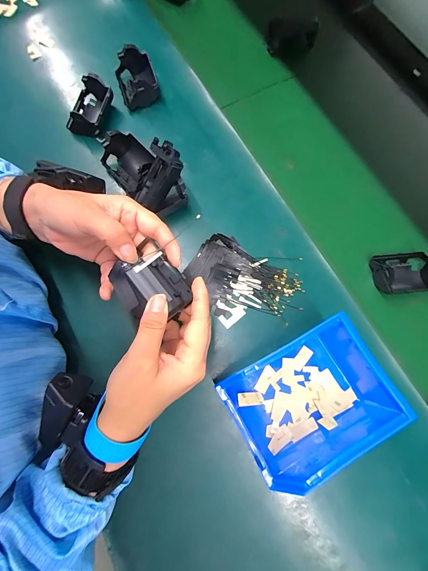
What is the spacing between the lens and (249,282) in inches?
13.19

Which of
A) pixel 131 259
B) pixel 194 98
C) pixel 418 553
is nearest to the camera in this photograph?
pixel 131 259

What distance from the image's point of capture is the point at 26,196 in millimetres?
244

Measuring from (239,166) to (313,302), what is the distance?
0.684 ft

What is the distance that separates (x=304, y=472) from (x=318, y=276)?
0.205 m

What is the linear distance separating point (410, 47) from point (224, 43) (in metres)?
0.301

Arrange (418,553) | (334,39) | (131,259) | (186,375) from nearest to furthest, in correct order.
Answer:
(186,375) < (131,259) < (418,553) < (334,39)

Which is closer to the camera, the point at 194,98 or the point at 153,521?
the point at 153,521

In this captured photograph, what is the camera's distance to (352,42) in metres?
0.473

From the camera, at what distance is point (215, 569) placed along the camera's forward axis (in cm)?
28.2

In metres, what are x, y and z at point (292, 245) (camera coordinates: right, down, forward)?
(0.098, -0.050, 0.350)

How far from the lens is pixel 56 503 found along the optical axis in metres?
0.219

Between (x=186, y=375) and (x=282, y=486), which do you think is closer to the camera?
(x=186, y=375)

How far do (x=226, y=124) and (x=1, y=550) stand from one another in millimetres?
498

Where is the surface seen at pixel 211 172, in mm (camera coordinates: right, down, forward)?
(-4, -158, 388)

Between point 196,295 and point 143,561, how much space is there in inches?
10.55

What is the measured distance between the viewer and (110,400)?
0.648ft

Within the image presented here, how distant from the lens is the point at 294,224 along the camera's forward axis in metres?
0.359

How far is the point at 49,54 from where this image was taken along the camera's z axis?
0.448m

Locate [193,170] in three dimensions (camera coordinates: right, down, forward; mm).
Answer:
(-28, -161, 390)

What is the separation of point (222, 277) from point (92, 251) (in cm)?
14.4

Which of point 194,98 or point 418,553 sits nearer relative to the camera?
point 418,553

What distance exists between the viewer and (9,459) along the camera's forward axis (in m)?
0.212
